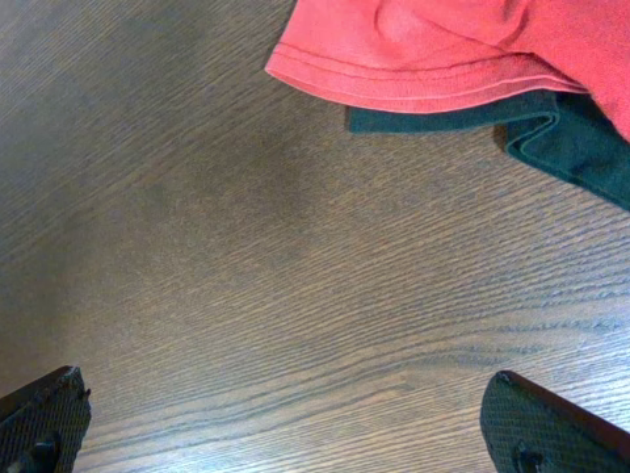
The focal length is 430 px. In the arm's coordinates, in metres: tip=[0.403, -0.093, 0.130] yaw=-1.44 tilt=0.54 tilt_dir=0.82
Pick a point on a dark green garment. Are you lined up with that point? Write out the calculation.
Dark green garment: at (604, 157)
Where the gripper would land: (380, 296)
Gap right in the picture ≈ 0.097 m
Gap up in the picture ≈ 0.067 m
Picture right, in the arm's axes = (cos(yaw), sin(yaw)) = (cos(-1.44), sin(-1.44)) = (0.130, -0.991)
Picture up, in the arm's axes = (-sin(yaw), cos(yaw)) = (0.991, 0.130)
Move = gap right × picture right + gap up × picture up = 0.097 × (0.130, -0.991) + 0.067 × (0.991, 0.130) = (0.079, -0.087) m
Target = tip + move = (0.403, -0.093) + (0.079, -0.087) = (0.482, -0.180) m
Length of the move = √(0.079² + (-0.087)²) = 0.118 m
Lined up (within 0.02 m)? 0.118 ≥ 0.02, so no
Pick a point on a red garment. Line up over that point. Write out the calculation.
Red garment: at (499, 47)
Where the gripper would land: (380, 296)
Gap right in the picture ≈ 0.055 m
Gap up in the picture ≈ 0.118 m
Picture right, in the arm's axes = (cos(yaw), sin(yaw)) = (cos(-1.44), sin(-1.44)) = (0.130, -0.991)
Picture up, in the arm's axes = (-sin(yaw), cos(yaw)) = (0.991, 0.130)
Move = gap right × picture right + gap up × picture up = 0.055 × (0.130, -0.991) + 0.118 × (0.991, 0.130) = (0.124, -0.039) m
Target = tip + move = (0.403, -0.093) + (0.124, -0.039) = (0.527, -0.132) m
Length of the move = √(0.124² + (-0.039)²) = 0.130 m
Lined up to begin with (within 0.02 m)? 0.130 ≥ 0.02, so no
